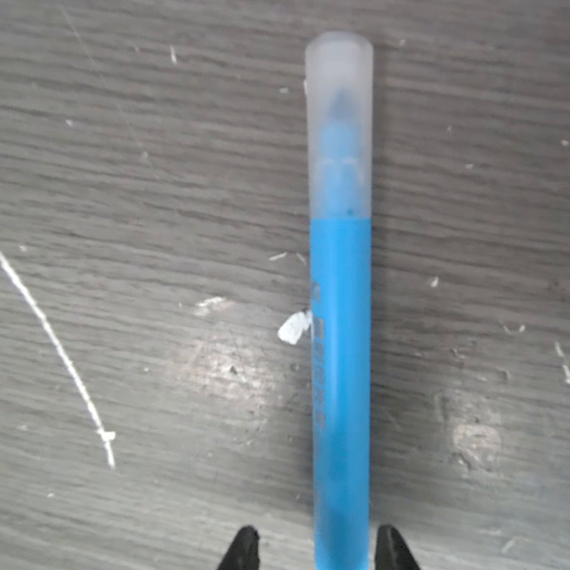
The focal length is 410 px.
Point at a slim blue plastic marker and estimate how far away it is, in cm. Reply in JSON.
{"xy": [340, 55], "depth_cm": 9.0}
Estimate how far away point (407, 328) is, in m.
0.108
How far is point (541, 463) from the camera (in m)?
0.111
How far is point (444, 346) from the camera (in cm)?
10.8
